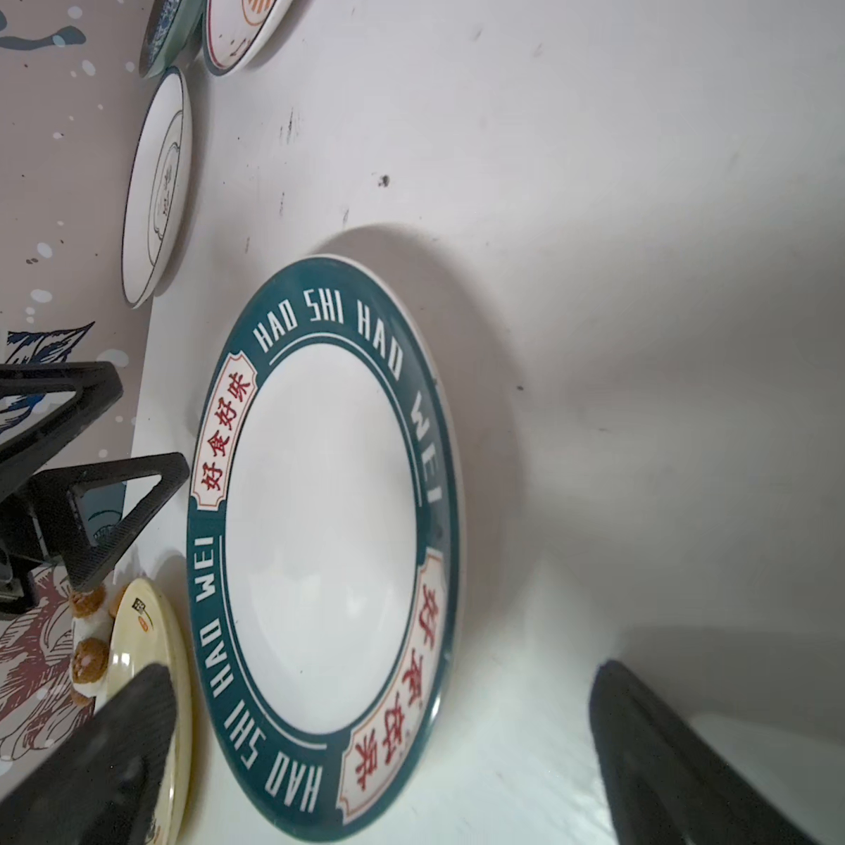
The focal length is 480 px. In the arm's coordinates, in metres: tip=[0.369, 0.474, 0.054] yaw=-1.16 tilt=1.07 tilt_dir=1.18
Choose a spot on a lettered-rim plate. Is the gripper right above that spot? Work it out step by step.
Lettered-rim plate: pixel (309, 779)
Spot straight below the gripper: (448, 667)
Error right in the picture ≈ -0.070 m
Error up in the picture ≈ -0.045 m
Picture right, in the arm's axes = (cos(yaw), sin(yaw)) = (cos(-1.16), sin(-1.16)) = (0.399, -0.917)
Picture up, in the arm's axes = (-sin(yaw), cos(yaw)) = (0.917, 0.399)
Move = error right × picture right + error up × picture up = -0.070 × (0.399, -0.917) + (-0.045) × (0.917, 0.399) = (-0.069, 0.046) m
Target = tip + move = (0.369, 0.474) + (-0.069, 0.046) = (0.300, 0.520) m
Distance to move = √((-0.069)² + 0.046²) = 0.083 m
Lined up (within 0.02 m)? 0.083 ≥ 0.02, so no
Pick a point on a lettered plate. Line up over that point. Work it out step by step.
Lettered plate: pixel (158, 183)
Spot straight below the gripper: (448, 667)
Error right in the picture ≈ -0.316 m
Error up in the picture ≈ 0.300 m
Picture right, in the arm's axes = (cos(yaw), sin(yaw)) = (cos(-1.16), sin(-1.16)) = (0.399, -0.917)
Picture up, in the arm's axes = (-sin(yaw), cos(yaw)) = (0.917, 0.399)
Move = error right × picture right + error up × picture up = -0.316 × (0.399, -0.917) + 0.300 × (0.917, 0.399) = (0.149, 0.409) m
Target = tip + move = (0.369, 0.474) + (0.149, 0.409) = (0.518, 0.883) m
Distance to move = √(0.149² + 0.409²) = 0.435 m
Lined up already (within 0.02 m)? 0.435 ≥ 0.02, so no
